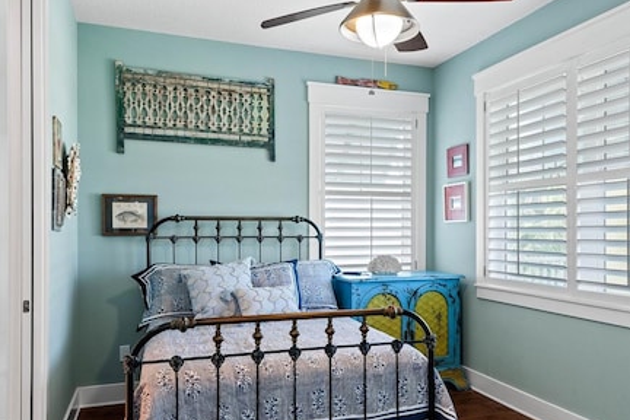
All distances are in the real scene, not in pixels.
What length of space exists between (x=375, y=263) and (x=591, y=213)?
5.50 feet

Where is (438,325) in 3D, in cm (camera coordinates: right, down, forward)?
(96, 90, 409)

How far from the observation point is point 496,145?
156 inches

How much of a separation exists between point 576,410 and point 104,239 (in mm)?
3343

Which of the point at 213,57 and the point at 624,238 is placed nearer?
the point at 624,238

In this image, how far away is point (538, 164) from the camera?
3507mm

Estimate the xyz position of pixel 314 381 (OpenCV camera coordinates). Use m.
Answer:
(0.00, 0.75, 2.30)

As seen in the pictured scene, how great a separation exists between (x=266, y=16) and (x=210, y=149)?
1.07 metres

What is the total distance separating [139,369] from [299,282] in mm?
1482

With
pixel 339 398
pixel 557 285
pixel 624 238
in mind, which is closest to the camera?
pixel 339 398

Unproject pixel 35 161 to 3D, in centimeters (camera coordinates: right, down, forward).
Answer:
(-125, -22, 247)

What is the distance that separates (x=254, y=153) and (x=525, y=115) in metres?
2.04

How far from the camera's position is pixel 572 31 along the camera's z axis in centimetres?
323

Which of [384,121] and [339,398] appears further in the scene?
[384,121]

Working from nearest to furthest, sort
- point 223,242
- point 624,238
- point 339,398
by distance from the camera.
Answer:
point 339,398 → point 624,238 → point 223,242

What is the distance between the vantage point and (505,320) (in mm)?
3779

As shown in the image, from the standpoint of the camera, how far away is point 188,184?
412 cm

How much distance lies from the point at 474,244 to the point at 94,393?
303 cm

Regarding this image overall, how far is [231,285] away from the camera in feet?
11.3

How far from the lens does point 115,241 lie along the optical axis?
12.9ft

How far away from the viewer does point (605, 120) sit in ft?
9.76

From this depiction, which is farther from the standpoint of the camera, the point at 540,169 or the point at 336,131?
the point at 336,131

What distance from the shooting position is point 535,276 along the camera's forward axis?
3.51 metres
